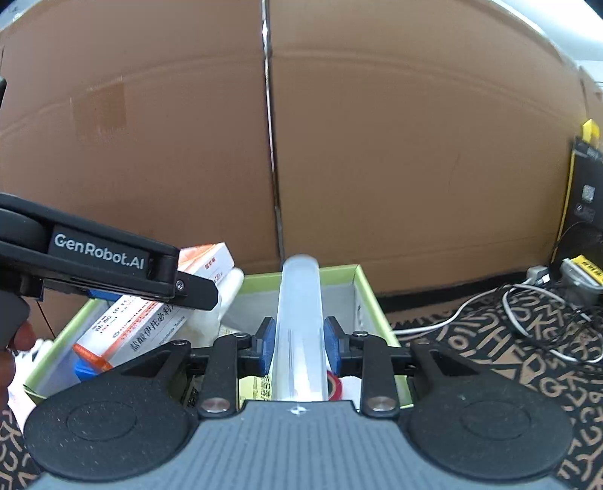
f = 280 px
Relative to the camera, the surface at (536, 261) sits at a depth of 0.380 m.
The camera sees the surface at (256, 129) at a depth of 0.244 m.
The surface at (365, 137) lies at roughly 0.261 m from the camera.
